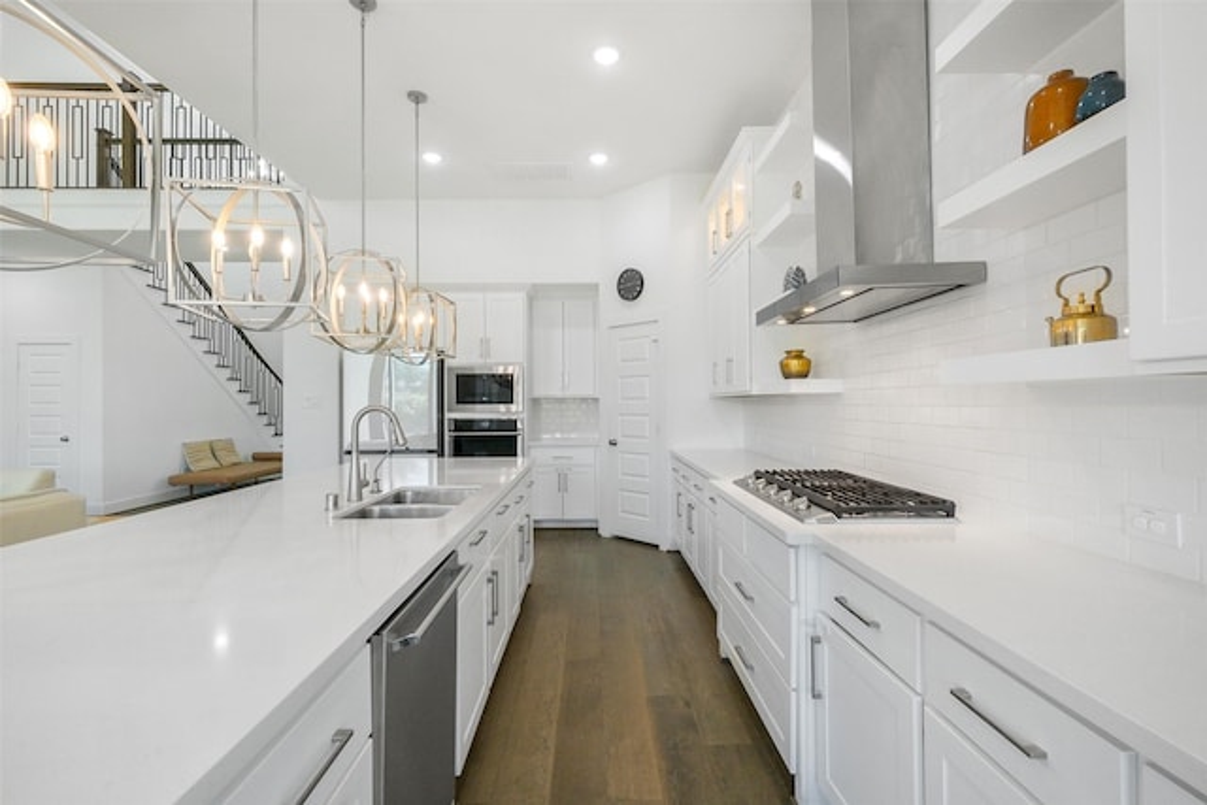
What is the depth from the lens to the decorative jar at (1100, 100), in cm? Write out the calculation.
Edges: (1075, 111), (1125, 84)
Actual span parallel to the image plane ≈ 11.8 cm
Span in pixels = √((1125 − 1075)² + (111 − 84)²) = 57 px
Focal length ≈ 550 px
Depth = focal length × actual span ÷ span in pixels = 550 × 11.8 ÷ 57 = 113.9 cm
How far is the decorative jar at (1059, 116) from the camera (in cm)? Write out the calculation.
Edges: (1062, 69), (1039, 146)
Actual span parallel to the image plane ≈ 18.7 cm
Span in pixels = √((1062 − 1039)² + (146 − 69)²) = 80 px
Depth = focal length × actual span ÷ span in pixels = 550 × 18.7 ÷ 80 = 128.6 cm
